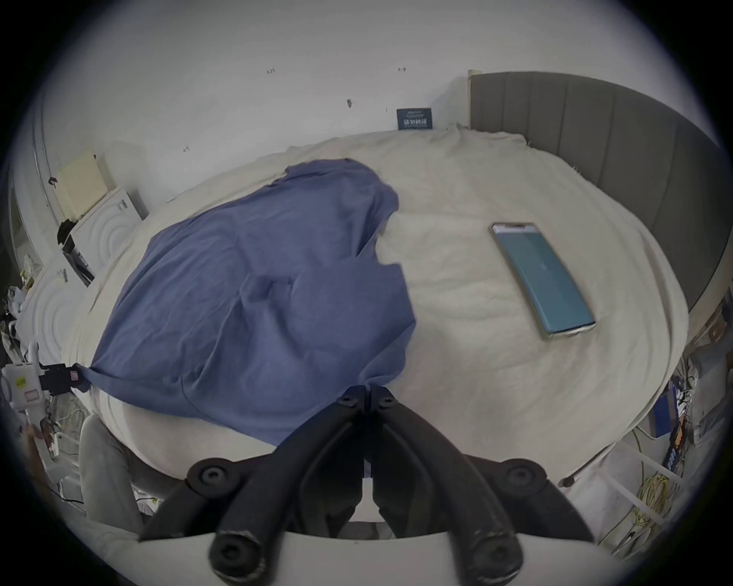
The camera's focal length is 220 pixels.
greater camera distance (the spot at pixel (251, 127), the spot at pixel (282, 321)):
The spot at pixel (251, 127).
distance from camera to the spot at pixel (451, 255):
8.9 inches.
farthest of the spot at pixel (300, 215) and the spot at pixel (290, 319):
The spot at pixel (300, 215).
the spot at pixel (529, 197) camera depth:
10.8 inches.
